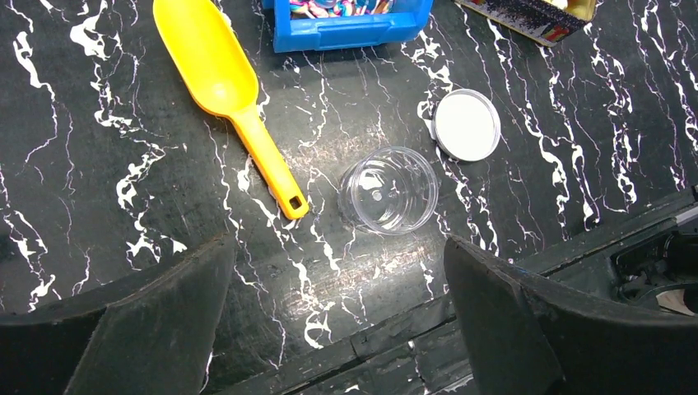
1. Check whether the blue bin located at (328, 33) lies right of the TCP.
no
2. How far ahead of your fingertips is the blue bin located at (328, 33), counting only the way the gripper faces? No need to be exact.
254 millimeters
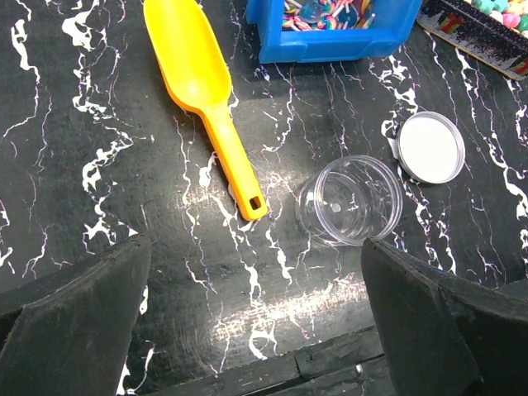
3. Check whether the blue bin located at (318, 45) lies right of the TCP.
yes
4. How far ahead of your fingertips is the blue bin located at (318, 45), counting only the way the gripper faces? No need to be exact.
260 millimeters
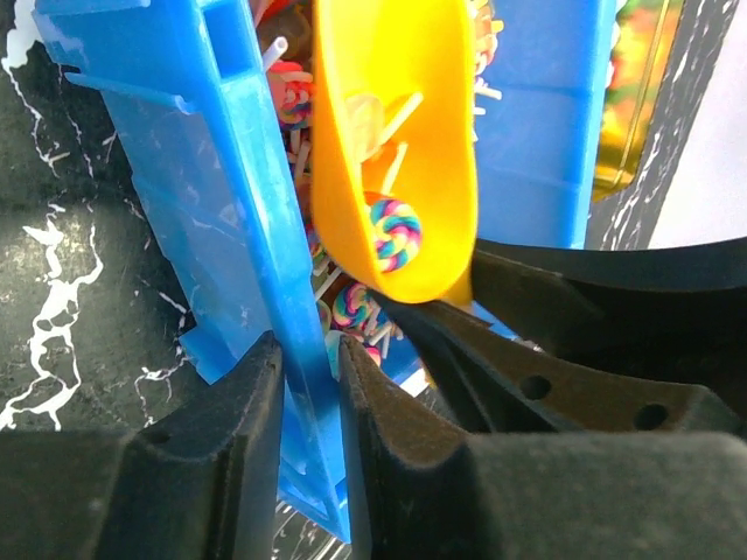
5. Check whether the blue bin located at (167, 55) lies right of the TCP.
no
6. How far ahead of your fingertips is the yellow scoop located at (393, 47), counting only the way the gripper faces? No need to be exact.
66 millimeters
